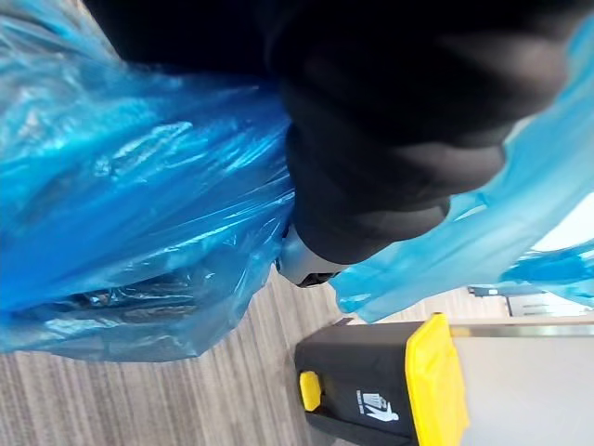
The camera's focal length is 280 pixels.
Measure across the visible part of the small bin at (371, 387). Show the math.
Physical span ≈ 51.1 cm
Opposite edges: (301, 395), (462, 378)
Span in the image = √((462 - 301)² + (395 - 378)²) = 162 px
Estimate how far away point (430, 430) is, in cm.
68.1
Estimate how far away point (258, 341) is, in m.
0.828
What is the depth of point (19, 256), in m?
0.082
